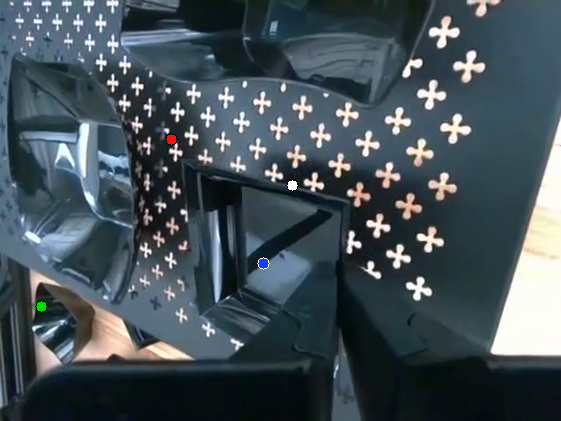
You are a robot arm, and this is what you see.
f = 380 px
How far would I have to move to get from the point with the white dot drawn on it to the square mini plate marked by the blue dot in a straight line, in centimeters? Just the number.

3.3

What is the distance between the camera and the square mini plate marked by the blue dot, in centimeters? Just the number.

14.1

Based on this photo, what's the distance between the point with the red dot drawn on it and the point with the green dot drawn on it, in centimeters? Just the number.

46.9

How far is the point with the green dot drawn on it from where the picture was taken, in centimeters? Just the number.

51.0

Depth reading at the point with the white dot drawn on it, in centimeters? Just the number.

12.9

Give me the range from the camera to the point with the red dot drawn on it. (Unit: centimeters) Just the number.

15.6

